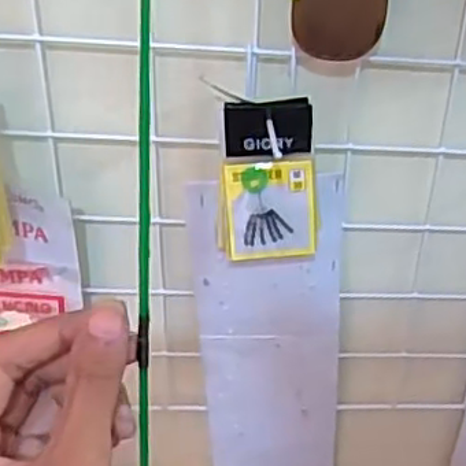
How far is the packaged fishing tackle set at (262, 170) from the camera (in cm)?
47.7
